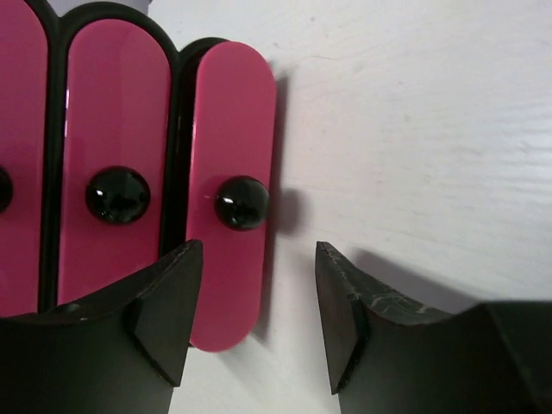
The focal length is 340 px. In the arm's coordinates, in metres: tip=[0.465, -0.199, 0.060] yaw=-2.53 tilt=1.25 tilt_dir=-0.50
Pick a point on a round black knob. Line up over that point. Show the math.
Round black knob: at (117, 191)
Going straight down, the gripper lands at: (328, 249)
Gap right in the image: about -0.051 m
Gap up in the image: about 0.027 m
Image right, in the arm's axes = (cos(yaw), sin(yaw)) = (cos(-2.53), sin(-2.53)) = (-0.819, -0.574)
Image up, in the arm's axes = (-sin(yaw), cos(yaw)) = (0.574, -0.819)
Move = gap right * image right + gap up * image up = -0.051 * (-0.819, -0.574) + 0.027 * (0.574, -0.819) = (0.057, 0.007) m
Goal = tip + move = (0.465, -0.199) + (0.057, 0.007) = (0.522, -0.192) m
Length of the move = sqrt(0.057^2 + 0.007^2) = 0.057 m
Lined up to begin with (within 0.02 m)? 0.057 >= 0.02, so no
